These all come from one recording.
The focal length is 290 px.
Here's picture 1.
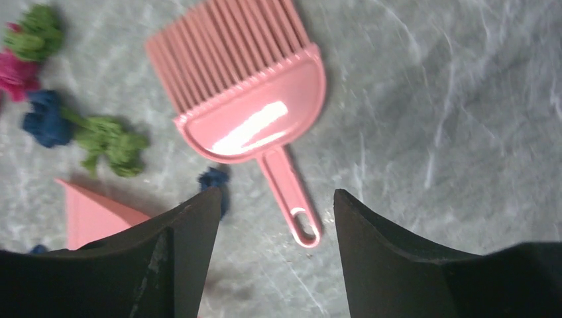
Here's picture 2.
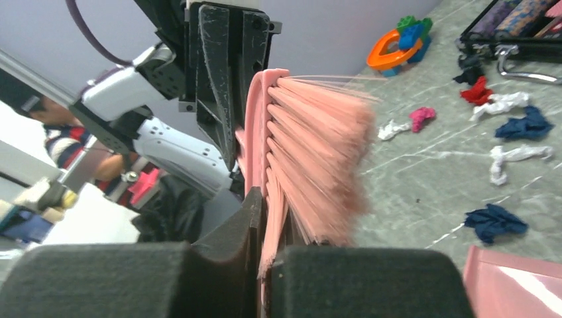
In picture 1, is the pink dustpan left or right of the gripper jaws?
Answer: left
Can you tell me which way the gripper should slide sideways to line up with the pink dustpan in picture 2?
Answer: right
